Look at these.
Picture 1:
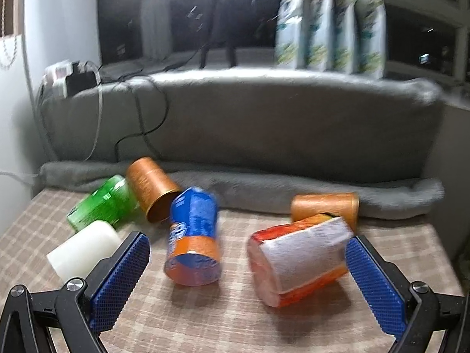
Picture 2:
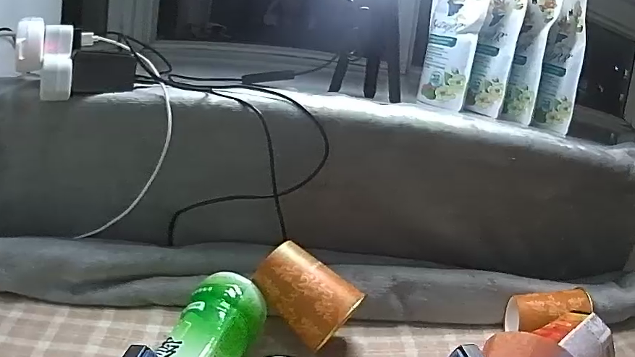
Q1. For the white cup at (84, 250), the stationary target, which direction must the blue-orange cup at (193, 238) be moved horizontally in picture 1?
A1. left

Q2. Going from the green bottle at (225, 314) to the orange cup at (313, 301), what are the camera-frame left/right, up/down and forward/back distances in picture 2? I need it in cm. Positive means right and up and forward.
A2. [7.0, 0.8, 1.9]

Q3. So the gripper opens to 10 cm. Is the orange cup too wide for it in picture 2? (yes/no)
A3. no

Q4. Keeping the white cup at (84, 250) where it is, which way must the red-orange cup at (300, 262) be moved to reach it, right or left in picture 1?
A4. left

